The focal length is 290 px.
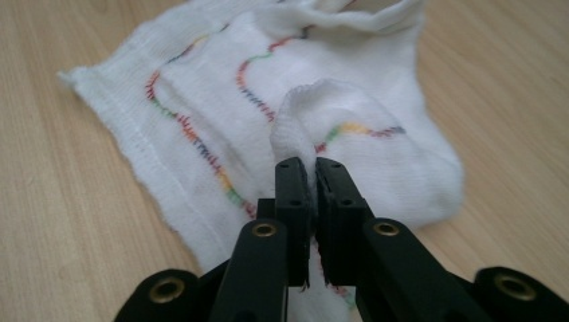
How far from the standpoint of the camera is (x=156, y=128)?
0.119m

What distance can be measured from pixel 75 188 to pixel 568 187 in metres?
0.262

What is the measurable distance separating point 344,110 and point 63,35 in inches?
5.98

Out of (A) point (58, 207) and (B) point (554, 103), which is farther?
(B) point (554, 103)

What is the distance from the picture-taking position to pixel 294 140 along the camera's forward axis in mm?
117

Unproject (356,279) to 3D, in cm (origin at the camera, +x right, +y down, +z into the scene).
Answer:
(1.8, 3.0, 7.4)

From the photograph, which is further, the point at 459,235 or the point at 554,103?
the point at 554,103

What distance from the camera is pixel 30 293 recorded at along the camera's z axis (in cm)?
10.0

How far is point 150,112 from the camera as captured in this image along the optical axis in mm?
124

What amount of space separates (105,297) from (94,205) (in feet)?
0.117

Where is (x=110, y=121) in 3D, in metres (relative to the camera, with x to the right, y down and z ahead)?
(-0.075, -0.017, 0.126)

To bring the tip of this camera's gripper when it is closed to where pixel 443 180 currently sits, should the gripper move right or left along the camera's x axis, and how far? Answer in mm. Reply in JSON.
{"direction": "right", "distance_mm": 63}

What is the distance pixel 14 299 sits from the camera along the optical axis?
0.098m

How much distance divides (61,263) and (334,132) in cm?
12.0

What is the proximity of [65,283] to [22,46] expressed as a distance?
0.121 m

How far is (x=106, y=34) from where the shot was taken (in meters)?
0.159

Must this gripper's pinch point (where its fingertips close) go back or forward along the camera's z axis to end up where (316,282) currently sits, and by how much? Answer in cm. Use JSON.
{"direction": "back", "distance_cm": 2.0}

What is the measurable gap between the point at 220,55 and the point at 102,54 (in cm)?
6.3

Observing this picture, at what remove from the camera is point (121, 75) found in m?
0.135

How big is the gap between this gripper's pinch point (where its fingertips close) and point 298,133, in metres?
0.019

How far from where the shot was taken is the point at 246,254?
2.39 inches

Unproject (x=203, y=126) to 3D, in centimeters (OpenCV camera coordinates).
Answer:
(-3.3, -1.4, 12.1)

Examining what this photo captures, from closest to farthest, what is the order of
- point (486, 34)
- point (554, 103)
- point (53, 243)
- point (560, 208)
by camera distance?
point (53, 243) < point (560, 208) < point (554, 103) < point (486, 34)

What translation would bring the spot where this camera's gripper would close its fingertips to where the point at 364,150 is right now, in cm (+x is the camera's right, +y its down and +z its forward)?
(2.7, -1.1, 1.9)

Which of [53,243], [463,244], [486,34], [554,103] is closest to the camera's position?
[53,243]

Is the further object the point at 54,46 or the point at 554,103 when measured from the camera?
the point at 554,103

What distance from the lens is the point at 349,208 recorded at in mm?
74
